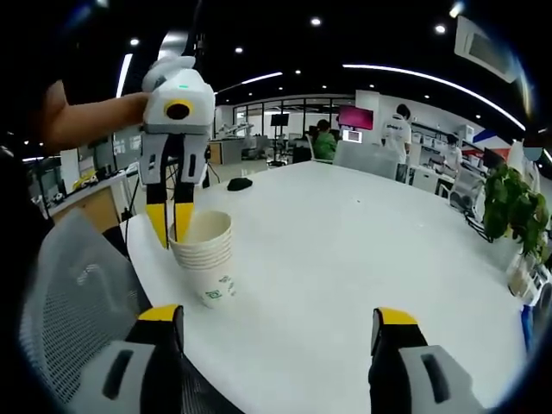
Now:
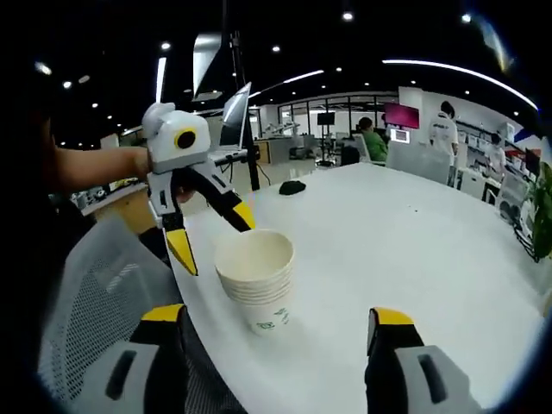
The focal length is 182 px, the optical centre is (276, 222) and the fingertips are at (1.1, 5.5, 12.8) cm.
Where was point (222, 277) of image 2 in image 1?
[172, 245]
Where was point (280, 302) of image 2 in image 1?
[223, 268]
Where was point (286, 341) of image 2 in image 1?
[236, 313]
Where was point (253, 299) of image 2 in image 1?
[198, 264]
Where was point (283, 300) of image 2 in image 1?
[225, 266]
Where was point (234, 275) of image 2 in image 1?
[182, 242]
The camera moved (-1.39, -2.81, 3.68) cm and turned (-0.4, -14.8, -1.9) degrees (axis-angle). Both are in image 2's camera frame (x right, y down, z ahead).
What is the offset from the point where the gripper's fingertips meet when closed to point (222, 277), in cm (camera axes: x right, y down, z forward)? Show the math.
In image 1: (172, 245)
Lens distortion: large, but it mostly cancels out here
Corrected for the turn = (172, 245) rotated by (0.4, 14.8, 1.9) degrees = (227, 239)
Shift in y = 239 - 277 = -38 px
Pixels from centre = 239 - 222 = 17 px
Depth = (focal length × move down - pixels from centre × move ahead) / shift = (182 × (-2.81) - 17 × 3.68) / (-38) = (-511.42 - 62.56) / (-38) = -573.98 / (-38) = 15.1 cm
Right of the camera ≈ -4.8 cm
Down from the camera ≈ 4.9 cm
Offset = (right, down, depth) - fingertips = (-4.8, 4.9, 15.1) - (1.1, 5.5, 12.8) = (-5.9, -0.6, 2.3) cm
If I closed now, would that point be between the fingertips? no
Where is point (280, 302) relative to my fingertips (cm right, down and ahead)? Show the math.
In image 1: (223, 268)
Lens distortion: too large to triangulate
Depth ≈ 16.1 cm
Right of the camera ≈ 0.4 cm
Down from the camera ≈ 7.6 cm
Offset = (right, down, depth) - fingertips = (0.4, 7.6, 16.1) - (1.1, 5.5, 12.8) = (-0.7, 2.1, 3.3) cm
If I closed now, would that point be between the fingertips? no
